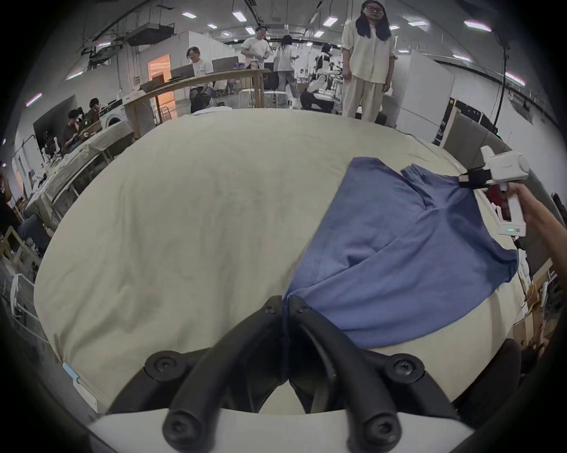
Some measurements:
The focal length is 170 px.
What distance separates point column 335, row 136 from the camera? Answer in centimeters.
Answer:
Somewhere near 51.7 centimeters.
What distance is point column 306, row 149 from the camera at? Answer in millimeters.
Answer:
Point column 306, row 149 sits about 419 millimeters away.
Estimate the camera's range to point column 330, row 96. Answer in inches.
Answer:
Depth: 107.1 inches.
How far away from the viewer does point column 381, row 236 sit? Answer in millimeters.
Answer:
Maybe 224 millimeters.
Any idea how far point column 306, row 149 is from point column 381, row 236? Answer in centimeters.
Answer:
My estimate is 31.0 centimeters.
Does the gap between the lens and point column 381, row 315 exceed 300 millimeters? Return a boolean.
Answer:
False
